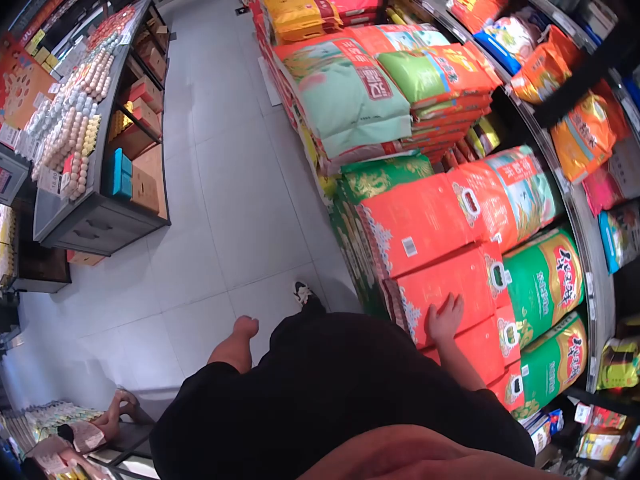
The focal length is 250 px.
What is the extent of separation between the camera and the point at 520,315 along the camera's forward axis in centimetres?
65.1

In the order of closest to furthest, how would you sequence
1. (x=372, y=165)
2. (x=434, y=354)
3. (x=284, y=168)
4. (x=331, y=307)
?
(x=434, y=354)
(x=372, y=165)
(x=331, y=307)
(x=284, y=168)

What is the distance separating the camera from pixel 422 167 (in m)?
0.919

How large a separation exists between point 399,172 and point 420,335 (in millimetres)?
618

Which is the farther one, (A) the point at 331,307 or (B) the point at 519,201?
(A) the point at 331,307

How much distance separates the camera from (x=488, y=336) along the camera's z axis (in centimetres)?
65.3

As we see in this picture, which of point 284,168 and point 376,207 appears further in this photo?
point 284,168

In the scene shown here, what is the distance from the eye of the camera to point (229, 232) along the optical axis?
5.447 feet

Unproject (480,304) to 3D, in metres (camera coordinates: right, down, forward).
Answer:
(0.539, 0.216, 0.680)

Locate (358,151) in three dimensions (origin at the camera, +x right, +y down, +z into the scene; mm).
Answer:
(165, -379, 1004)

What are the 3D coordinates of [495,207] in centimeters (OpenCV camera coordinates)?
(64.6, -12.2, 73.6)

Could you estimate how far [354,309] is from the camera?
147.6 centimetres

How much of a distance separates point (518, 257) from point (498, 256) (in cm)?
10.6

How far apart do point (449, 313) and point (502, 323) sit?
0.952ft

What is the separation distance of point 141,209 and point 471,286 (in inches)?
79.17

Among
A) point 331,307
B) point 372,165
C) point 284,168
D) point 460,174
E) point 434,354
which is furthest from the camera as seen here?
point 284,168

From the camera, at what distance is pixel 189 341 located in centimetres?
153.3

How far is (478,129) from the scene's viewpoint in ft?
3.612

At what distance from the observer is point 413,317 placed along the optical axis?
2.277 ft

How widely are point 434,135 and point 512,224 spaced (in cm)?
56.4

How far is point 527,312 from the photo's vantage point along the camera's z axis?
2.094 feet

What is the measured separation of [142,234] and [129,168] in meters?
0.575

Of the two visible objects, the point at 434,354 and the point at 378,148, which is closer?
the point at 434,354
